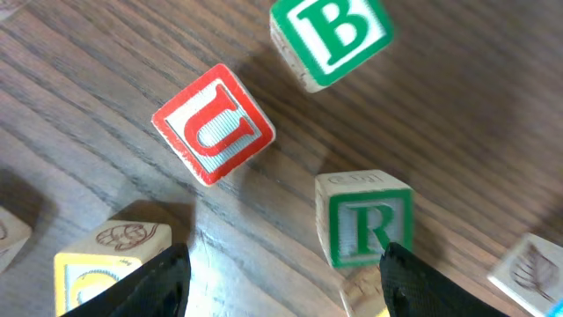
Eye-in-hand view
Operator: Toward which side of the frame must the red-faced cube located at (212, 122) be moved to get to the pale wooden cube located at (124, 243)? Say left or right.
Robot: Left
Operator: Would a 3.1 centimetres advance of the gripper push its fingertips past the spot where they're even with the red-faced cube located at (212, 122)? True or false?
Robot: True
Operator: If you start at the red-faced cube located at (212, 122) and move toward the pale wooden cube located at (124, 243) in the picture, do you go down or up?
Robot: Down
